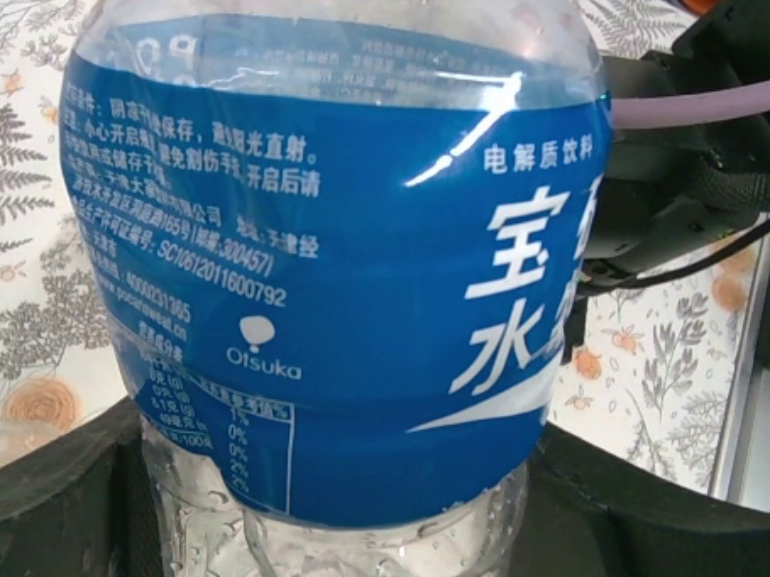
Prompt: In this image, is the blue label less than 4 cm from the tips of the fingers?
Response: No.

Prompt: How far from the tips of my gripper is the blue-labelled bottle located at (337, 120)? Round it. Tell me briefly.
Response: The gap is 10 cm.

